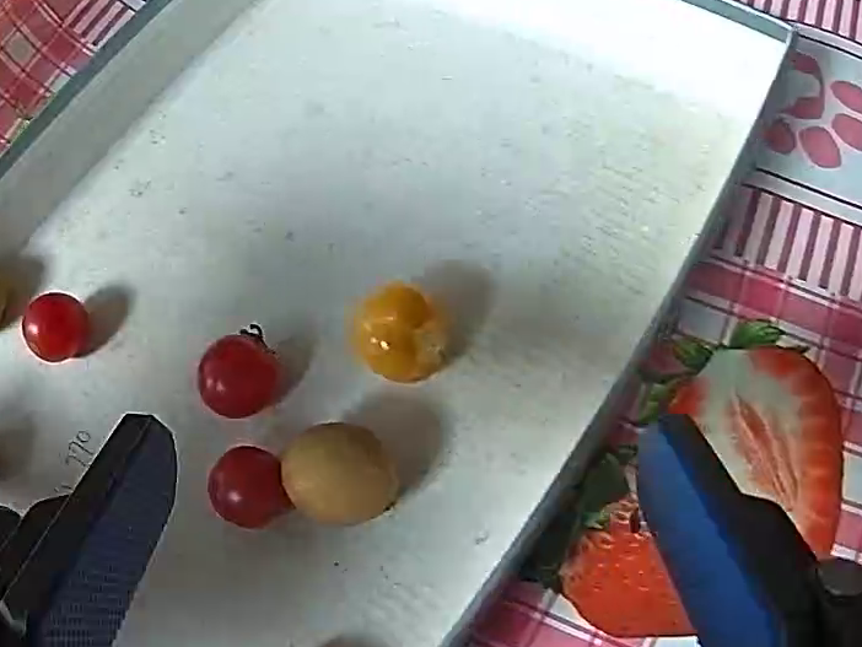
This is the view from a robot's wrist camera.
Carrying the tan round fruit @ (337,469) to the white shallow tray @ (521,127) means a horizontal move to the right in the frame.
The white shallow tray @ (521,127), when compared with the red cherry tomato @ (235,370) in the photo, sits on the right.
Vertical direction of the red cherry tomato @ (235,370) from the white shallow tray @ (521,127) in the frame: down
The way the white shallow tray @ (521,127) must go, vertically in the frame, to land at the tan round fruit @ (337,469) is down.
